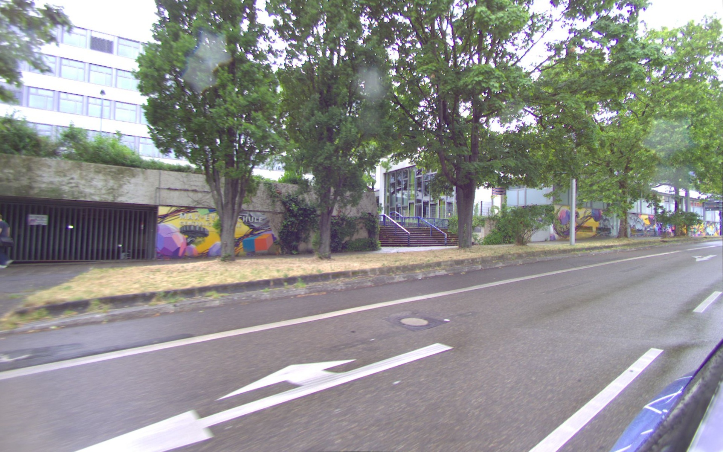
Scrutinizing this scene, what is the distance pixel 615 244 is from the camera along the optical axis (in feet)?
72.1

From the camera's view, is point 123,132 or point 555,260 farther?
point 123,132

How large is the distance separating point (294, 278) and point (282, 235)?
11054 mm

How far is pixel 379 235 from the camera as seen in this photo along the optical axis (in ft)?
74.4

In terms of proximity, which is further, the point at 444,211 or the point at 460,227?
the point at 444,211

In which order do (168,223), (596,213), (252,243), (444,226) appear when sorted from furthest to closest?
(596,213), (444,226), (252,243), (168,223)

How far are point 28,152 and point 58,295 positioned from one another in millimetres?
11936

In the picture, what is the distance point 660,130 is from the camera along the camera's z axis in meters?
21.0

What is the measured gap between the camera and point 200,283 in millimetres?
7639

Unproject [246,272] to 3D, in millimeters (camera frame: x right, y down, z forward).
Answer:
(-2673, 1192, 9066)

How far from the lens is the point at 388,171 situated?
50.7 meters

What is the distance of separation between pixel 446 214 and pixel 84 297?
98.3 ft

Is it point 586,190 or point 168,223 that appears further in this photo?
point 586,190

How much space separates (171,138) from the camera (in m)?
12.3

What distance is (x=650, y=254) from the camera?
18.0 m

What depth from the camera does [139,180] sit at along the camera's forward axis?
1631 cm

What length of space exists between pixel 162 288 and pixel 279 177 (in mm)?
14508

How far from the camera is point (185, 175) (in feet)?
57.0

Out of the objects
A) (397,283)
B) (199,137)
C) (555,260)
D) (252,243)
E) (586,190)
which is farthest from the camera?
(586,190)

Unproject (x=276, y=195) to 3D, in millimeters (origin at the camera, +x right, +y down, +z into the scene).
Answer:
(-4197, -1300, 19487)

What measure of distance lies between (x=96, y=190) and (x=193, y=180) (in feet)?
12.4

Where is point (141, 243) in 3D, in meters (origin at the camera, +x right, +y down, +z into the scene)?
(-9.67, 0.96, 16.75)

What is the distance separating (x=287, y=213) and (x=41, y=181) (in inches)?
397
